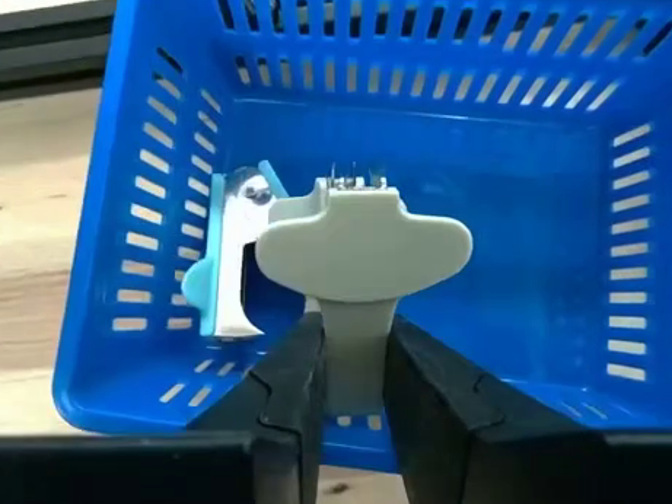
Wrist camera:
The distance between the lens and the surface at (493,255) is 0.15 m.
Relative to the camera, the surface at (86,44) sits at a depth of 0.15 m.
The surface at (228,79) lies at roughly 0.15 m from the camera.
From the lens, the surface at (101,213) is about 0.10 m away.
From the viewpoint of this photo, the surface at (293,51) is 0.14 m away.
